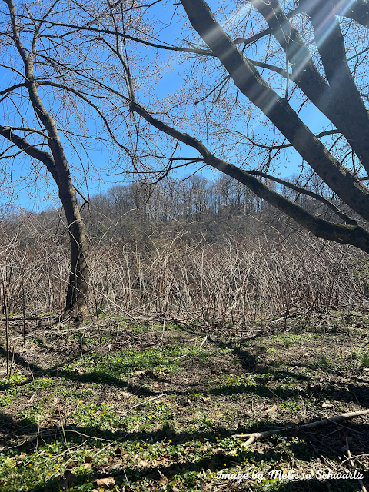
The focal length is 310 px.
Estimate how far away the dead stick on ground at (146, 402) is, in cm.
291.6
